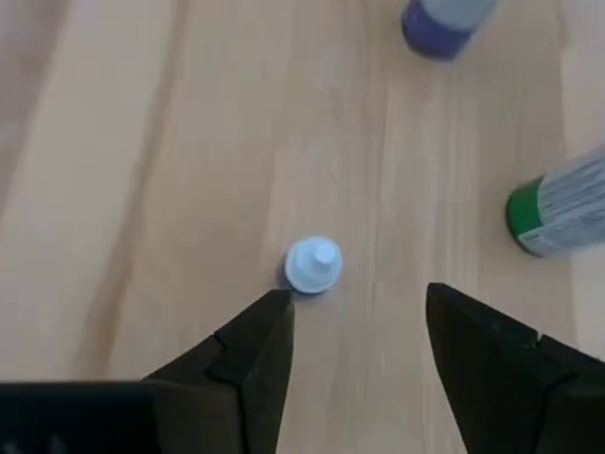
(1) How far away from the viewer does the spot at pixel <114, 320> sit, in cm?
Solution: 14.7cm, roughly.
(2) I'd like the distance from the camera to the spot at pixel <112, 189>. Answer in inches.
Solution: Approximately 6.4in.
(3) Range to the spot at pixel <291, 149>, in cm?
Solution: Depth: 17.7cm.
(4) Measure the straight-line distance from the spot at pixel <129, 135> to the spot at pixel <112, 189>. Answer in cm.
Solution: 2.4cm
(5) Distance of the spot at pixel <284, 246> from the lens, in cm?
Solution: Around 16.4cm.
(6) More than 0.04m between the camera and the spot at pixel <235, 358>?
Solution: Yes
